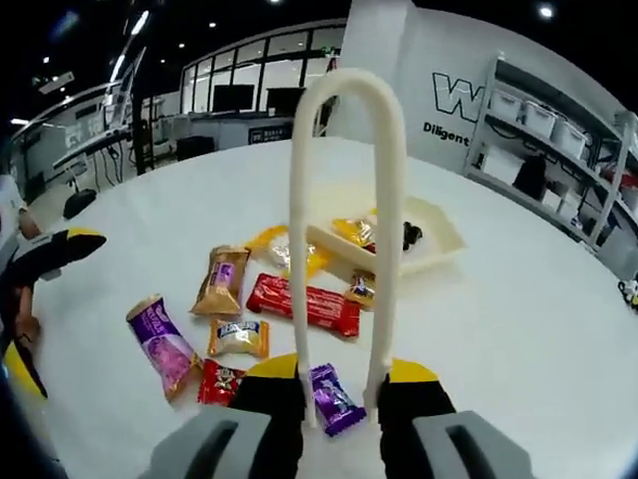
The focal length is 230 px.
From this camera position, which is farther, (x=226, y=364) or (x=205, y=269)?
(x=205, y=269)

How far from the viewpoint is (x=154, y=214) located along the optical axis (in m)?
0.276

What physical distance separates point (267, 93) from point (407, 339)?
4322 mm

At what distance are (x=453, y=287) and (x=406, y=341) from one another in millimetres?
100

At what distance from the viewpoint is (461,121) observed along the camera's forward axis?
5.993 ft

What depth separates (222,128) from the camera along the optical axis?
1.995 meters

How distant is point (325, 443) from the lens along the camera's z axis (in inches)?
3.52

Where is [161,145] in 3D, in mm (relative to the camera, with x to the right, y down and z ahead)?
(-2840, -1713, 3144)

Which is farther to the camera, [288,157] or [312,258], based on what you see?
[288,157]

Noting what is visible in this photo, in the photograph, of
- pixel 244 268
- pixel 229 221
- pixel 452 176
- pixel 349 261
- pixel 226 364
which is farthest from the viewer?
pixel 452 176

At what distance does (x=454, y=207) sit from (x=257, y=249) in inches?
16.44

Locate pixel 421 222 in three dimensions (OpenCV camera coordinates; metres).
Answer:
(0.150, -0.026, 0.312)

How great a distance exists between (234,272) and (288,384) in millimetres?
126

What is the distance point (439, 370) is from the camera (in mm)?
132

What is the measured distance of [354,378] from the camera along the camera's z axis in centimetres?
12.8

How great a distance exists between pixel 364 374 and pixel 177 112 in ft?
19.735

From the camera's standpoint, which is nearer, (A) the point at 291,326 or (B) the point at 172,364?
(B) the point at 172,364

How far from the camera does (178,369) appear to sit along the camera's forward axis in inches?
4.04

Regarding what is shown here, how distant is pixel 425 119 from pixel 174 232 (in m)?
2.588

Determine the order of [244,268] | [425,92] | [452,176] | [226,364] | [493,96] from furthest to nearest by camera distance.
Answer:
[425,92] > [493,96] > [452,176] > [244,268] > [226,364]

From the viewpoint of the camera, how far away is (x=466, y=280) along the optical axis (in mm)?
224

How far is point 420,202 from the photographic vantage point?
0.326 meters

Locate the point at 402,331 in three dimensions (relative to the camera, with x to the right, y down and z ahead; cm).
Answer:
(6.6, 7.3, 16.3)
